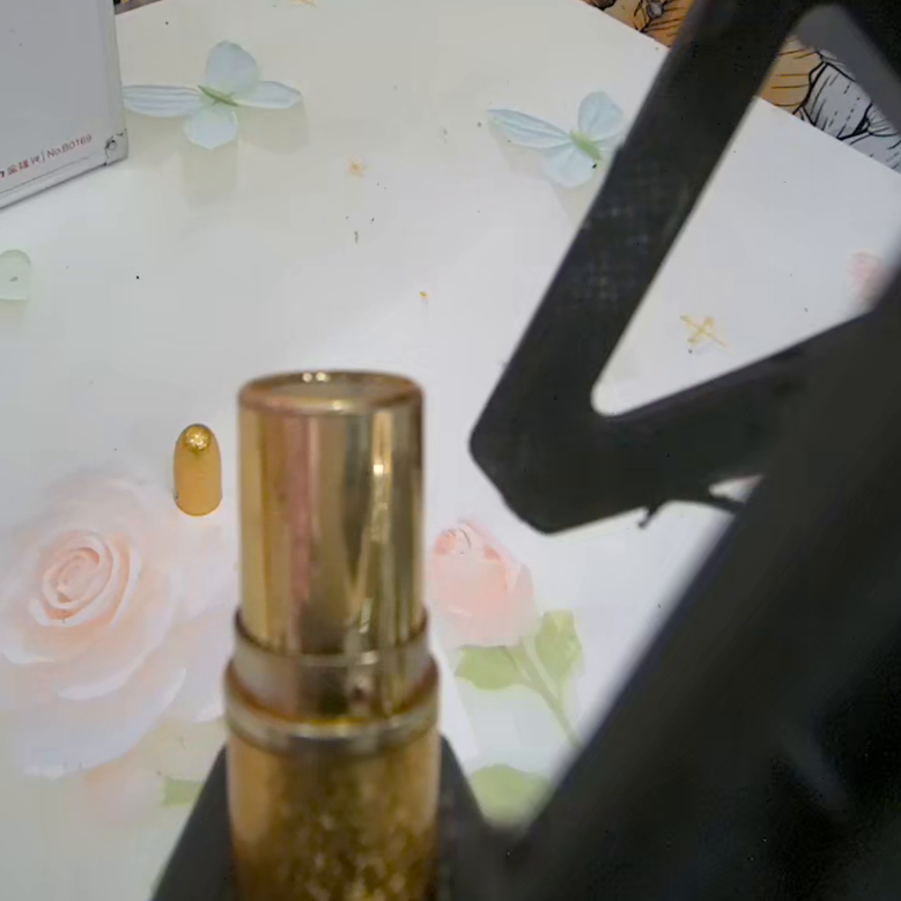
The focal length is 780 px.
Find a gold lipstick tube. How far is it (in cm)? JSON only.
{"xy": [314, 880], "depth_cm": 6.5}
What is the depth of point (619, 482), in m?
0.09
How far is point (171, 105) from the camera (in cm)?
49.3
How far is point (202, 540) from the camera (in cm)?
30.7
